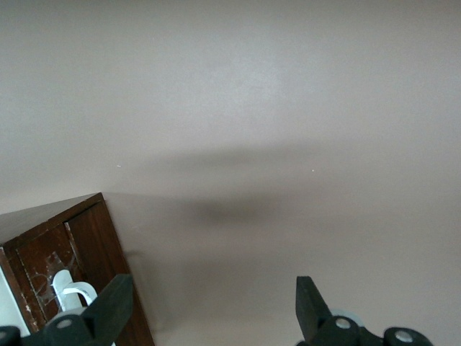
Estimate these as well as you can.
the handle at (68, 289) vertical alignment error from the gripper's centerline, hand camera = down by 118 mm
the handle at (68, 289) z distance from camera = 348 mm
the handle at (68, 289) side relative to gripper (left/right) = left
